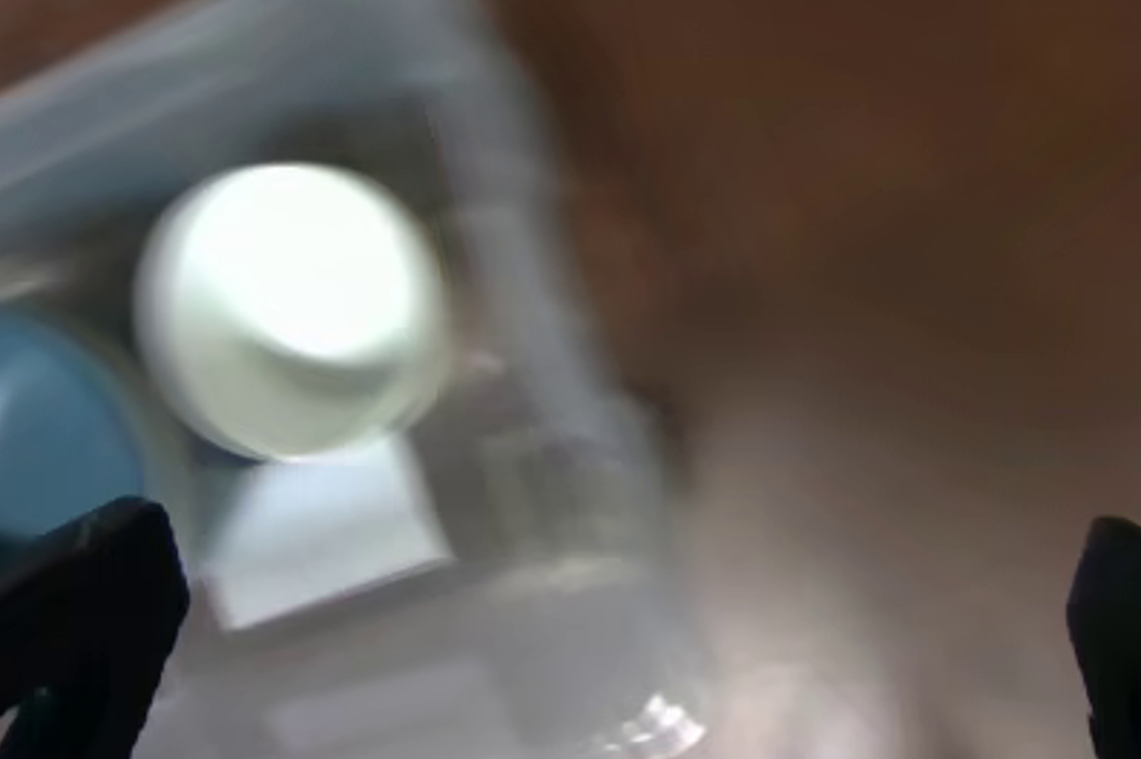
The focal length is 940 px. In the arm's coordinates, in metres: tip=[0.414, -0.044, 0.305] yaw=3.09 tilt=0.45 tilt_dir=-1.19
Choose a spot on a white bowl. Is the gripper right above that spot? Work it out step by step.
White bowl: pixel (291, 303)
Spot straight below the gripper: (762, 309)
Offset right in the picture ≈ -0.210 m
Offset up in the picture ≈ 0.000 m
Picture right, in the arm's axes = (cos(yaw), sin(yaw)) = (cos(3.09), sin(3.09)) = (-0.999, 0.052)
Picture up, in the arm's axes = (-sin(yaw), cos(yaw)) = (-0.052, -0.999)
Move = offset right · picture right + offset up · picture up = -0.210 · (-0.999, 0.052) + 0.000 · (-0.052, -0.999) = (0.210, -0.011) m
New position = tip + move = (0.414, -0.044) + (0.210, -0.011) = (0.624, -0.055) m
Distance to move = √(0.210² + (-0.011)²) = 0.210 m
Lined up (within 0.02 m)? 0.210 ≥ 0.02, so no
